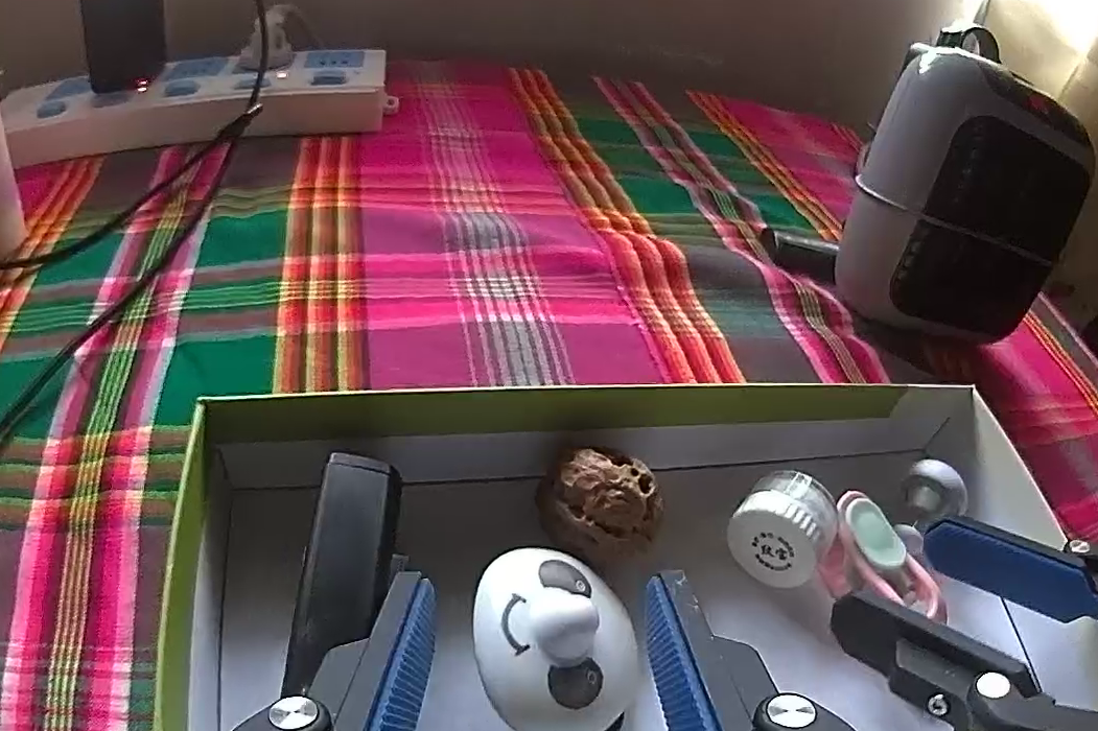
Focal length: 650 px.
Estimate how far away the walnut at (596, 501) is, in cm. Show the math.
True span ≈ 2.9 cm
Edge pixels: (547, 475), (656, 533)
Apparent span = sqrt((656 - 547)^2 + (533 - 475)^2) = 123 px
Distance from the camera = focal length * true span / apparent span = 650 * 2.9 / 123 = 15.3 cm
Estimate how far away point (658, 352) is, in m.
0.222
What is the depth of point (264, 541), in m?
0.149
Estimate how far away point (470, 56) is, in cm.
43.3
